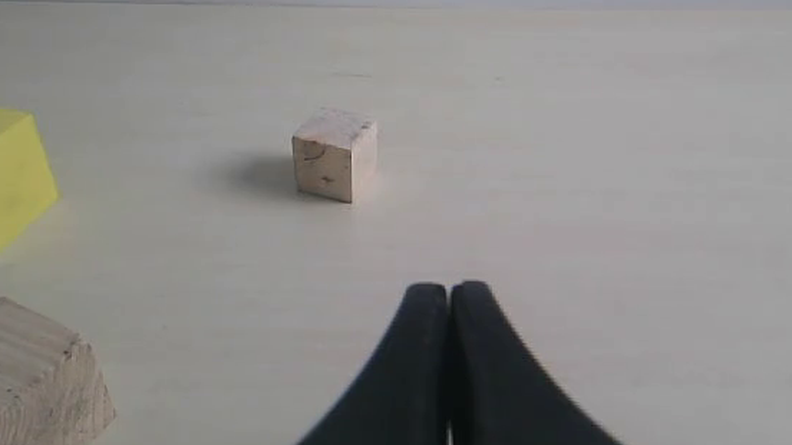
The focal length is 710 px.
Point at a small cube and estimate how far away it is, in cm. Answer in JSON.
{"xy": [335, 145], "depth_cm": 41.7}
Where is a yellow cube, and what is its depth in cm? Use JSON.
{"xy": [19, 187], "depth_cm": 40.1}
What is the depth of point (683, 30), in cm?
66.6
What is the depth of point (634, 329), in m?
0.358
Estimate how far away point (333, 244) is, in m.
0.404
